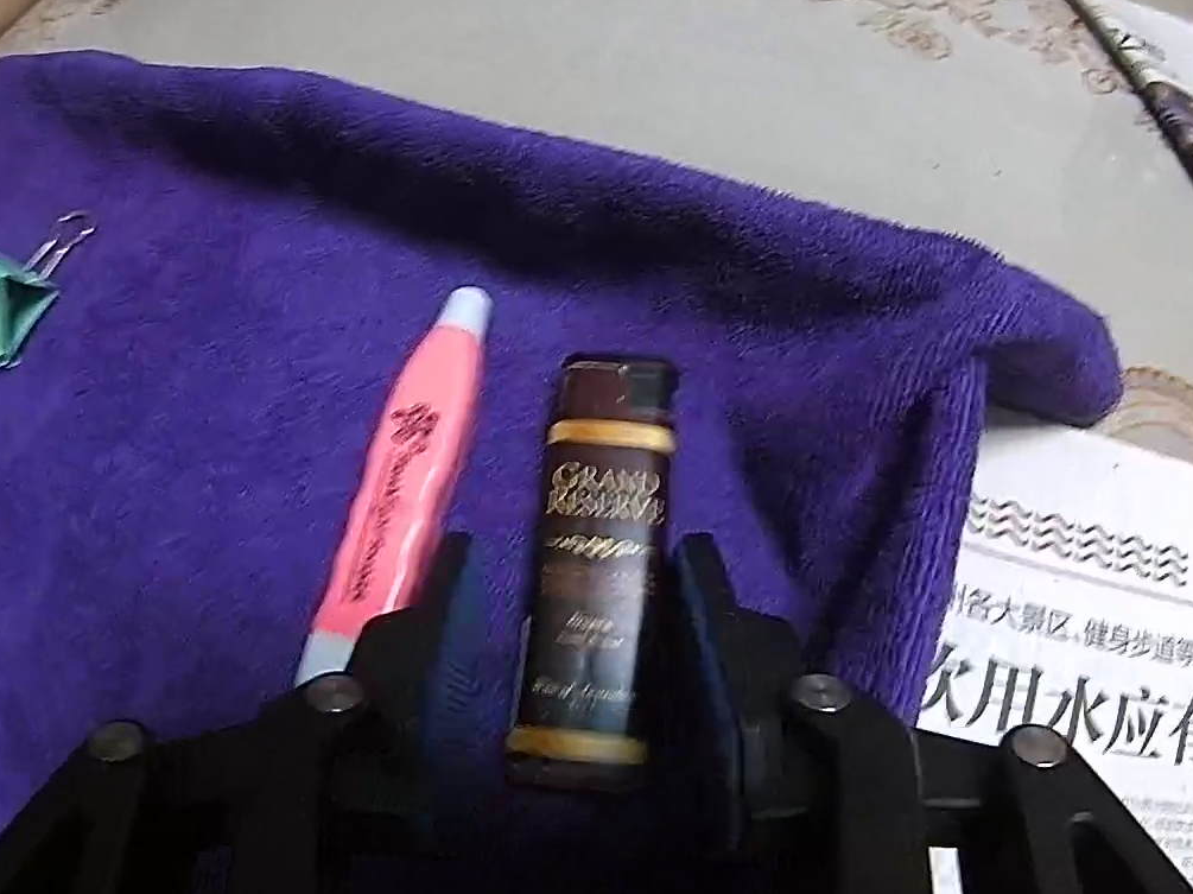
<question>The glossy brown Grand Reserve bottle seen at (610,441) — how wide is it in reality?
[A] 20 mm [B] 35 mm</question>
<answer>[A] 20 mm</answer>
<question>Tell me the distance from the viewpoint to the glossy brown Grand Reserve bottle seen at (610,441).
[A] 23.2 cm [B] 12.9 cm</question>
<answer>[B] 12.9 cm</answer>
